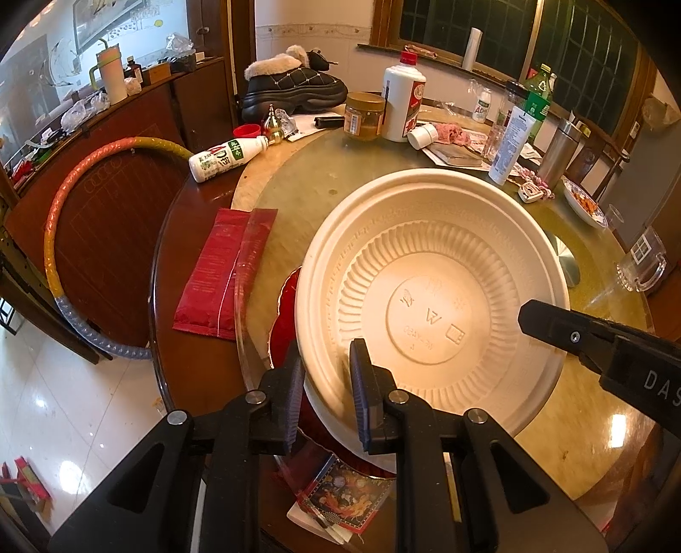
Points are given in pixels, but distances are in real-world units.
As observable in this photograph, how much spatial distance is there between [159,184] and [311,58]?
2.696ft

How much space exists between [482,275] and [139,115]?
1214 millimetres

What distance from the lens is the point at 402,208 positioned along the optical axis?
13.9cm

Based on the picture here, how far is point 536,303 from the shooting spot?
0.343ft

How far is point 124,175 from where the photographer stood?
0.72 metres

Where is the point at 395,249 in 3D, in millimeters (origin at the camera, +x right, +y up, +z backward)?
(40, 18, -152)

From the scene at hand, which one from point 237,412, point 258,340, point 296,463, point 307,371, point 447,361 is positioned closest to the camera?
point 237,412

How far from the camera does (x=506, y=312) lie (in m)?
0.14

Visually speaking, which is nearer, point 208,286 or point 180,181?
point 208,286

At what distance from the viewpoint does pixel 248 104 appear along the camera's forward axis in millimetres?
466

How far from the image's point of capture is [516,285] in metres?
0.14

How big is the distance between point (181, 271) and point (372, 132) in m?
0.39

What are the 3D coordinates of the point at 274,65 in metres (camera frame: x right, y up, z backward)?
(-0.115, 0.457, -0.416)

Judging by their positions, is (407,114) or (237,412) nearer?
(237,412)

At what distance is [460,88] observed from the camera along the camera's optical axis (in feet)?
3.69

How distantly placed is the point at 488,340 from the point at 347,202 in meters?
0.12

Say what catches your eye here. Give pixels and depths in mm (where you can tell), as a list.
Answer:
- jar (364, 115): 395 mm
- cream disposable bowl (430, 293): 155 mm
- red scalloped plate (285, 310): 183 mm
- steel flask (559, 153)
- snack dish (585, 203)
- white bottle (402, 101): 380 mm

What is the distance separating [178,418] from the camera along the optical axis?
0.06 meters
